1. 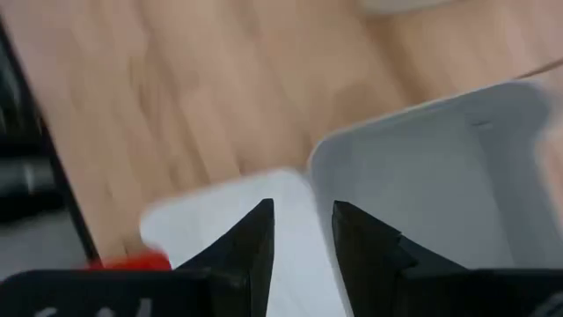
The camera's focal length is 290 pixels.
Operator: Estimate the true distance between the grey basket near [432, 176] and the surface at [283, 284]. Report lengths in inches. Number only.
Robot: 8
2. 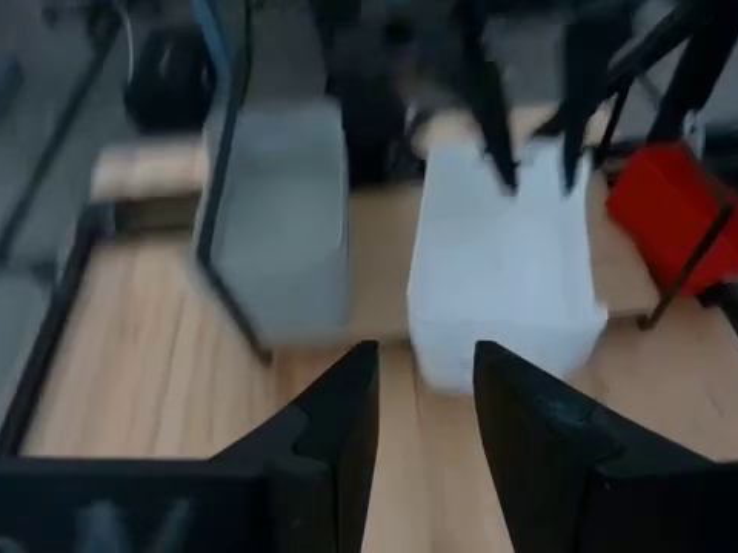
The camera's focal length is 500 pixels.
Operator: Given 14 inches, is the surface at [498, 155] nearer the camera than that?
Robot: yes
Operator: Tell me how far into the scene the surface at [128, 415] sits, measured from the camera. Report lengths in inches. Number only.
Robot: 20
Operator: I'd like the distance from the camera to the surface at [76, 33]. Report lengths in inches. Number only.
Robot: 116
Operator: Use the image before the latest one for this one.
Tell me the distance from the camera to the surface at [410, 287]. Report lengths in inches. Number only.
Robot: 2
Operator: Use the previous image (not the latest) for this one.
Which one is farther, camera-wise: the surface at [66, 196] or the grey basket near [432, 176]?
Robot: surface at [66, 196]
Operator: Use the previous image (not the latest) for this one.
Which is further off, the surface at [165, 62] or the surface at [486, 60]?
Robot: surface at [165, 62]
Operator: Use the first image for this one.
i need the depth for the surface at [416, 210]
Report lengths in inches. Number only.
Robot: 12
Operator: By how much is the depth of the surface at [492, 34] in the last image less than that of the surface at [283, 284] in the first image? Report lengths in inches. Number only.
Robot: 3
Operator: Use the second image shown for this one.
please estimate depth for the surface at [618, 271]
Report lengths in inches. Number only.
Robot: 20
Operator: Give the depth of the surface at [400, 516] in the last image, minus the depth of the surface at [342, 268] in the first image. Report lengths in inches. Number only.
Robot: 13
